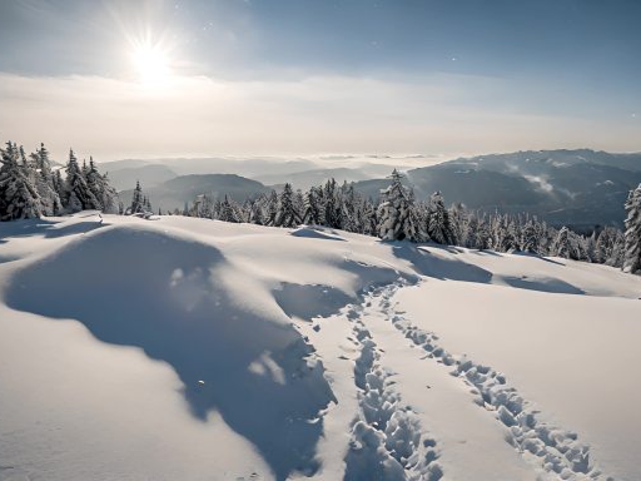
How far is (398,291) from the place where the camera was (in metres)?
20.3

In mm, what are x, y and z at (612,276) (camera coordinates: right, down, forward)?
(30673, 3748, 38591)

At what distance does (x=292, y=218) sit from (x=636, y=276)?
48.1 meters

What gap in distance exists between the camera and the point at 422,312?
50.2 feet

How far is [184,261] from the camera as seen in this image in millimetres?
14754

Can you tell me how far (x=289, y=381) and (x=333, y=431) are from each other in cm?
207

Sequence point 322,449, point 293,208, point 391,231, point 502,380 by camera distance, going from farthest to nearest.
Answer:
point 293,208 > point 391,231 > point 502,380 > point 322,449

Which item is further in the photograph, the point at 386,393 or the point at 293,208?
the point at 293,208

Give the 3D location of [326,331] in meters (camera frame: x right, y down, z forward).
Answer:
(0.23, 3.06, 13.20)

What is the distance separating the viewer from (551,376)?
28.3 feet

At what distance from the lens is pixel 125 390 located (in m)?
7.85

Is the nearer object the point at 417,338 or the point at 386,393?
the point at 386,393

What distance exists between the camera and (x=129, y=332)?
10444 millimetres

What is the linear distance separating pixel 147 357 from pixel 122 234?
7.64 m

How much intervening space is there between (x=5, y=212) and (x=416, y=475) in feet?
175

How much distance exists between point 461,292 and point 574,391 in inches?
416

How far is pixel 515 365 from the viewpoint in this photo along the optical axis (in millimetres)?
9446

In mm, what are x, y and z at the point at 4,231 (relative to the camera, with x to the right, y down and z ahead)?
(-25056, -744, 33410)

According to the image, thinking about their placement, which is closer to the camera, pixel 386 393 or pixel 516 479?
pixel 516 479

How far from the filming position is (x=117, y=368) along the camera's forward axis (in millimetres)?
8542

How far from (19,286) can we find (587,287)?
3745cm

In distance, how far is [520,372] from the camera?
29.7ft

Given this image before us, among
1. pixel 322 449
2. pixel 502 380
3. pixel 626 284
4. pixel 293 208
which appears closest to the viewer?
pixel 322 449
